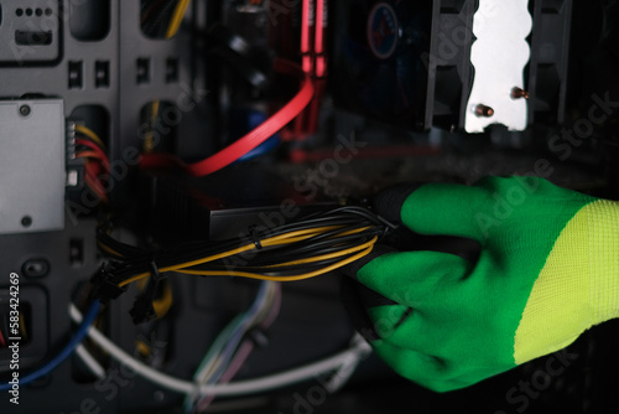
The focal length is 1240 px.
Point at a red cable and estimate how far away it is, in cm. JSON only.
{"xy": [248, 138], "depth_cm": 65.0}
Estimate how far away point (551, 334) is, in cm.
59.0
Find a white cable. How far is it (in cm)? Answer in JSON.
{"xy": [225, 388], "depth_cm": 77.0}
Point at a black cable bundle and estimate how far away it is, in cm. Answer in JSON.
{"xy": [254, 251], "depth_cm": 59.2}
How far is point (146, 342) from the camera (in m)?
0.727
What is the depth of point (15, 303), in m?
0.665
